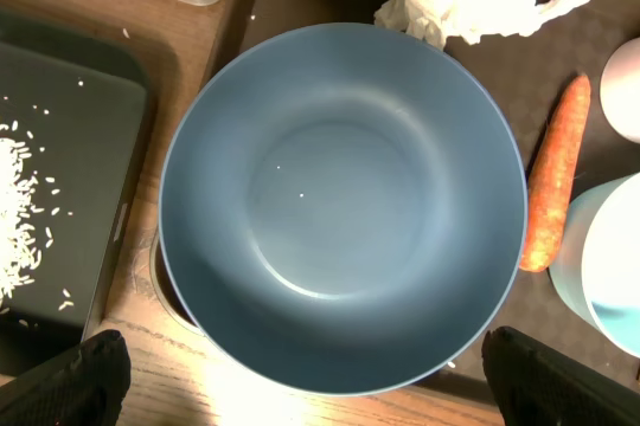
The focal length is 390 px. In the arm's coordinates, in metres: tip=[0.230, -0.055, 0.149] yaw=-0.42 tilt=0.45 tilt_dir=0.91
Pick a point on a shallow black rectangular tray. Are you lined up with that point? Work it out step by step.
Shallow black rectangular tray: at (91, 130)
Going straight down, the gripper lands at: (274, 259)
Gap right in the image ~ -0.115 m
Gap up in the image ~ 0.080 m
Image right, in the arm's axes = (cos(yaw), sin(yaw)) = (cos(-0.42), sin(-0.42)) = (0.913, -0.408)
Image up, in the arm's axes = (-sin(yaw), cos(yaw)) = (0.408, 0.913)
Move = gap right * image right + gap up * image up = -0.115 * (0.913, -0.408) + 0.080 * (0.408, 0.913) = (-0.072, 0.120) m
Target = tip + move = (0.230, -0.055) + (-0.072, 0.120) = (0.158, 0.065) m
Distance to move = sqrt((-0.072)**2 + 0.120**2) = 0.140 m
Lined up (within 0.02 m)? 0.140 >= 0.02, so no
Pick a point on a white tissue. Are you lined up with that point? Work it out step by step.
White tissue: at (434, 19)
Going straight down, the gripper lands at: (274, 259)
Gap right in the image ~ 0.094 m
Gap up in the image ~ 0.152 m
Image right, in the arm's axes = (cos(yaw), sin(yaw)) = (cos(-0.42), sin(-0.42)) = (0.913, -0.408)
Image up, in the arm's axes = (-sin(yaw), cos(yaw)) = (0.408, 0.913)
Move = gap right * image right + gap up * image up = 0.094 * (0.913, -0.408) + 0.152 * (0.408, 0.913) = (0.148, 0.100) m
Target = tip + move = (0.230, -0.055) + (0.148, 0.100) = (0.378, 0.045) m
Distance to move = sqrt(0.148**2 + 0.100**2) = 0.179 m
Lined up (within 0.02 m)? 0.179 >= 0.02, so no
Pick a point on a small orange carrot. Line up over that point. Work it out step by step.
Small orange carrot: at (552, 176)
Going straight down, the gripper lands at: (274, 259)
Gap right in the image ~ 0.175 m
Gap up in the image ~ 0.056 m
Image right, in the arm's axes = (cos(yaw), sin(yaw)) = (cos(-0.42), sin(-0.42)) = (0.913, -0.408)
Image up, in the arm's axes = (-sin(yaw), cos(yaw)) = (0.408, 0.913)
Move = gap right * image right + gap up * image up = 0.175 * (0.913, -0.408) + 0.056 * (0.408, 0.913) = (0.183, -0.020) m
Target = tip + move = (0.230, -0.055) + (0.183, -0.020) = (0.413, -0.075) m
Distance to move = sqrt(0.183**2 + (-0.020)**2) = 0.184 m
Already lined up (within 0.02 m)? 0.184 >= 0.02, so no
